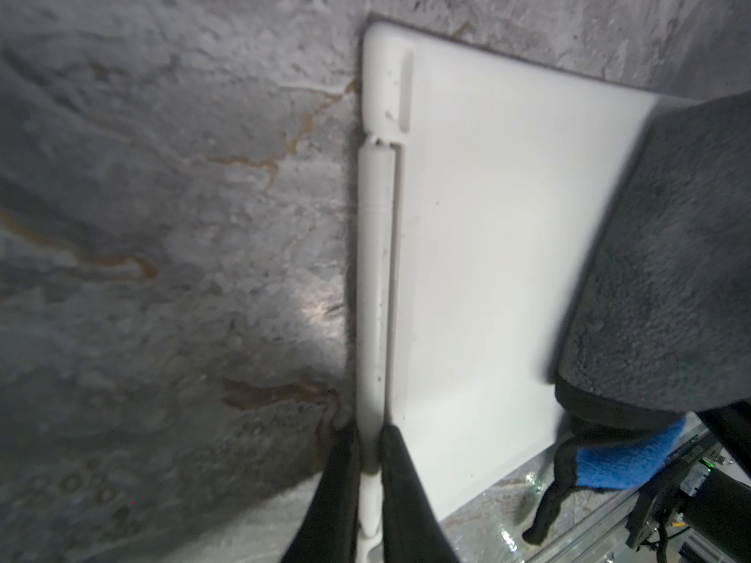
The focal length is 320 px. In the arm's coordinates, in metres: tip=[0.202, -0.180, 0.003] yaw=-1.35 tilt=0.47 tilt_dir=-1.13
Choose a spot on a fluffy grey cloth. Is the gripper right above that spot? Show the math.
Fluffy grey cloth: pixel (698, 327)
Spot straight below the gripper: (371, 449)
Gap right in the picture ≈ 0.109 m
Gap up in the picture ≈ 0.026 m
Picture right, in the arm's axes = (cos(yaw), sin(yaw)) = (cos(-1.35), sin(-1.35)) = (0.219, -0.976)
Picture up, in the arm's axes = (-sin(yaw), cos(yaw)) = (0.976, 0.219)
Move = gap right * picture right + gap up * picture up = 0.109 * (0.219, -0.976) + 0.026 * (0.976, 0.219) = (0.049, -0.101) m
New position = tip + move = (0.202, -0.180) + (0.049, -0.101) = (0.251, -0.281) m
Length of the move = sqrt(0.049^2 + (-0.101)^2) = 0.112 m
Lined up (within 0.02 m)? 0.112 >= 0.02, so no
